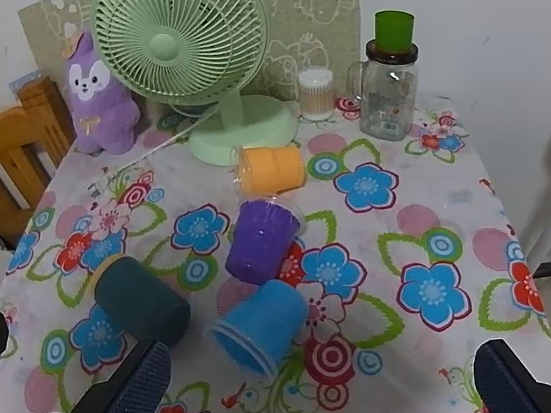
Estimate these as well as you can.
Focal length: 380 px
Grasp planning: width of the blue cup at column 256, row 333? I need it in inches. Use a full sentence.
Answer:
The estimated width of the blue cup at column 256, row 333 is 2.4 inches.
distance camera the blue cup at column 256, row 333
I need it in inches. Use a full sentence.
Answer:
Relative to the camera, the blue cup at column 256, row 333 sits at a depth of 12.0 inches.
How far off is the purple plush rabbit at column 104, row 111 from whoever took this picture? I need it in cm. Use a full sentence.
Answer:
The distance between the lens and the purple plush rabbit at column 104, row 111 is 53.1 centimetres.
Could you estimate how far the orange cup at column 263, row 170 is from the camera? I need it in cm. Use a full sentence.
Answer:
Measured from the camera, the orange cup at column 263, row 170 is 44.6 centimetres away.
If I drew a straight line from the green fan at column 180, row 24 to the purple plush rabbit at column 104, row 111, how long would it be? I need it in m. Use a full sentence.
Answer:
The 3D distance between the green fan at column 180, row 24 and the purple plush rabbit at column 104, row 111 comes to 0.284 metres.
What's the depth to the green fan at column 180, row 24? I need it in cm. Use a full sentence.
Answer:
From the lens, the green fan at column 180, row 24 is about 33.7 centimetres away.
